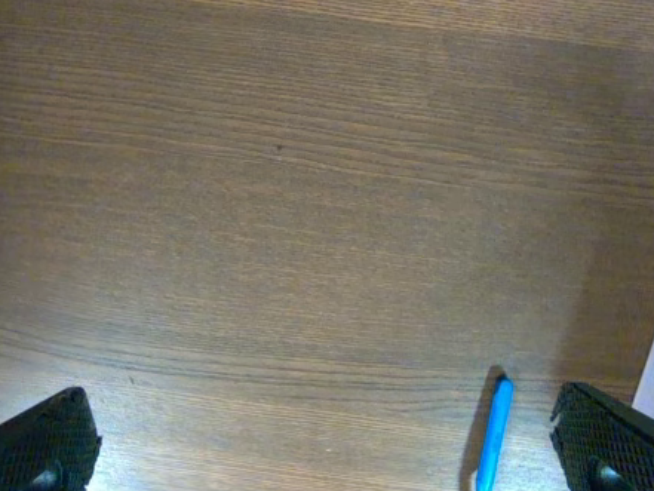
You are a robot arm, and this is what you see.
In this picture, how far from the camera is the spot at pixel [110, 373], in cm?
roughly 36.3 centimetres
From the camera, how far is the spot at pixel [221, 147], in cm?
roughly 34.0 centimetres
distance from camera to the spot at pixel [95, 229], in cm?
roughly 35.0 centimetres
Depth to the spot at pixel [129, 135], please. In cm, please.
roughly 34.1 centimetres
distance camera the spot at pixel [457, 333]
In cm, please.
roughly 34.9 centimetres
